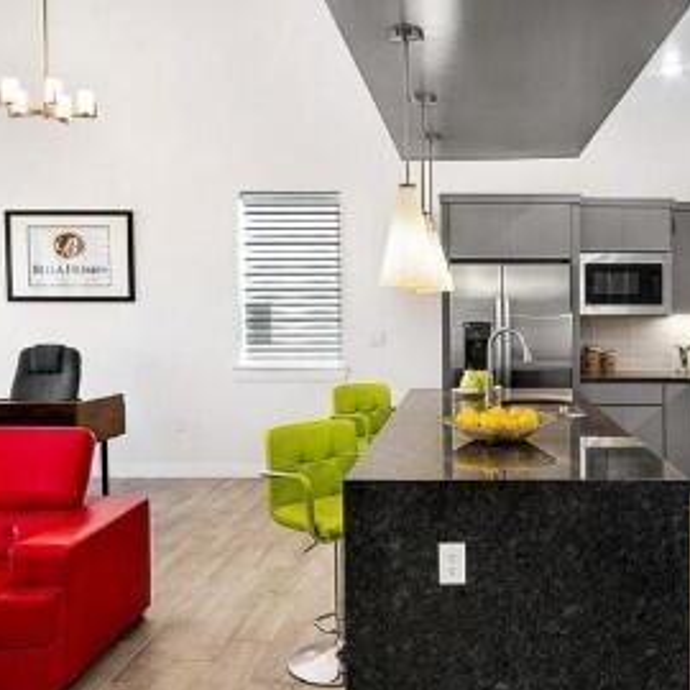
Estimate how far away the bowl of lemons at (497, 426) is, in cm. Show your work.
Opposite edges: (451, 423), (542, 424)
Real size ≈ 31.4 cm
Size in pixels = √((542 − 451)² + (424 − 423)²) = 91 px
Focal length ≈ 990 px
Distance = focal length × real size / size in pixels = 990 × 31.4 / 91 = 341.6 cm
